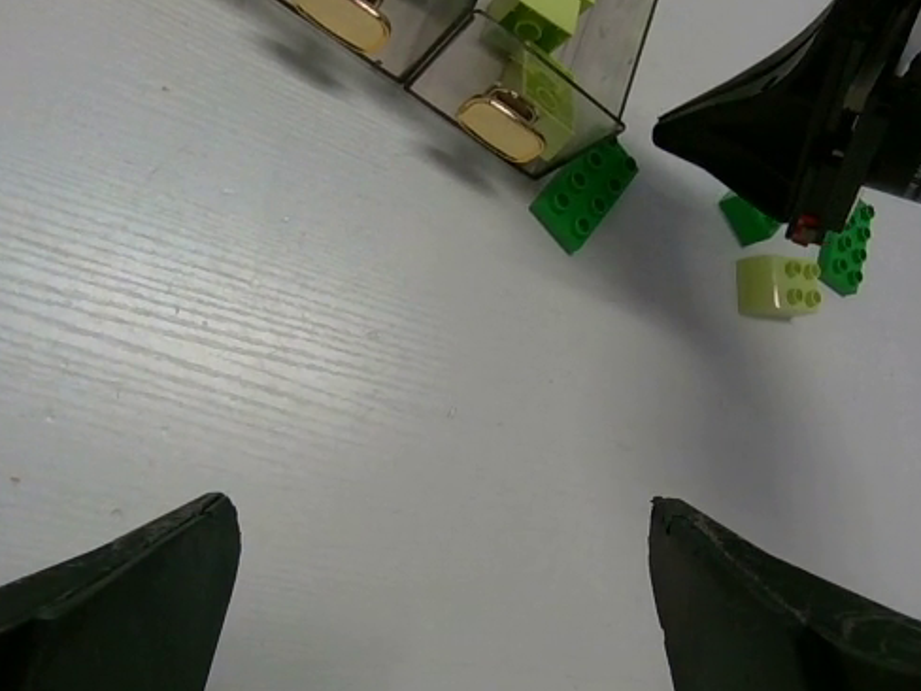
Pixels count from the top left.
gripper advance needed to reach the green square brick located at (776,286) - 251 mm
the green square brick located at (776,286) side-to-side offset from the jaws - 181 mm right
